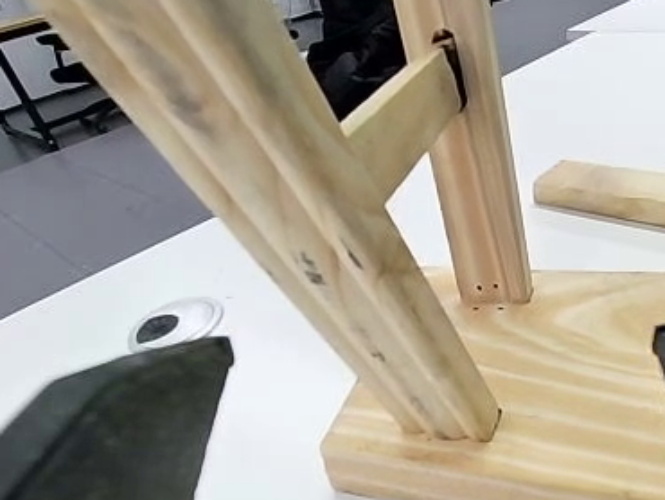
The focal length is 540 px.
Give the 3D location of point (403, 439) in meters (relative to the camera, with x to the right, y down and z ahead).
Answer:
(0.028, 0.077, 0.210)

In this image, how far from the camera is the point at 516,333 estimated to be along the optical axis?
24.5cm

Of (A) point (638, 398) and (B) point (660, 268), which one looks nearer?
(A) point (638, 398)

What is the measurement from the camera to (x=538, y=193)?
400 mm

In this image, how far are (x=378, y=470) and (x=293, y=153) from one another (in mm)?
138

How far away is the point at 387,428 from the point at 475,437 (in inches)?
1.53

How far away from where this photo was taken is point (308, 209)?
13.7 cm

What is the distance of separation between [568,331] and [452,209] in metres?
0.079

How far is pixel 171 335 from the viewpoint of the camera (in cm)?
36.7

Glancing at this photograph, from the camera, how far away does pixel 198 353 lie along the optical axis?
9.1 centimetres

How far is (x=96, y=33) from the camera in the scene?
12.1 cm

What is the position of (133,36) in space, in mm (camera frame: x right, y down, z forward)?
(-38, -40, 119)

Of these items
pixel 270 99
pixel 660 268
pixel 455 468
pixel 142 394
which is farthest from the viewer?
pixel 660 268

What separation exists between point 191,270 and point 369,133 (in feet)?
0.998

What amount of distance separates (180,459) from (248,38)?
0.267 ft

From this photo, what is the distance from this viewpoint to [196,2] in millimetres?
114

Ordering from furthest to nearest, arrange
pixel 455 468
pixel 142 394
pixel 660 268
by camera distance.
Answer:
1. pixel 660 268
2. pixel 455 468
3. pixel 142 394

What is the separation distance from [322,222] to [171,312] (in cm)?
28.3

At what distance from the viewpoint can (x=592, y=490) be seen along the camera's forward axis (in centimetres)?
16.8

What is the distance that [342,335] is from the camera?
0.564 feet

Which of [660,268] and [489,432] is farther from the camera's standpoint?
[660,268]

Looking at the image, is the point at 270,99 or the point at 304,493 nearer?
the point at 270,99

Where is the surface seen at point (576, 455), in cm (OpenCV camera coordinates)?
(8.8, 7.4, 18.0)
